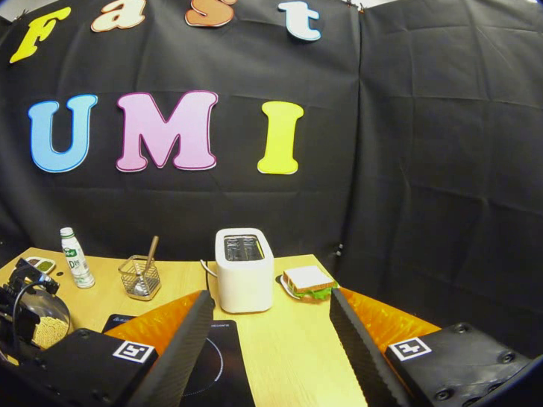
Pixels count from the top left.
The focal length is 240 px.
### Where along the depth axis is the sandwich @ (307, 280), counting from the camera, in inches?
The depth is 22.3 in.

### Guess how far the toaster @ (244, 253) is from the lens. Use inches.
Depth: 20.4 in.

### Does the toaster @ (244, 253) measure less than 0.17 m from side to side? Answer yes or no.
Yes.

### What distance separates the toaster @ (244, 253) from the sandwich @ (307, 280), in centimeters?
Just about 19.1 cm.

